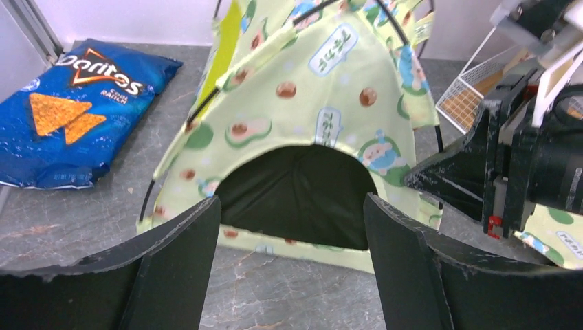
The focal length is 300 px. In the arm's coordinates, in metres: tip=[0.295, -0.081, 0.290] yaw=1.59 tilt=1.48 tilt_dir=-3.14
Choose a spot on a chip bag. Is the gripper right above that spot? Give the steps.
Chip bag: at (69, 117)
Spot straight below the gripper: (263, 301)
Offset right in the image ≈ -0.297 m
Offset up in the image ≈ 0.232 m
Image right, in the arm's axes = (cos(yaw), sin(yaw)) = (cos(1.59), sin(1.59)) = (-0.019, 1.000)
Image up, in the arm's axes = (-sin(yaw), cos(yaw)) = (-1.000, -0.019)
Move = offset right × image right + offset up × image up = -0.297 × (-0.019, 1.000) + 0.232 × (-1.000, -0.019) = (-0.226, -0.301) m
Target = tip + move = (0.295, -0.081) + (-0.226, -0.301) = (0.069, -0.382) m
Distance to move = √((-0.226)² + (-0.301)²) = 0.376 m
Lined up (within 0.02 m)? 0.376 ≥ 0.02, so no
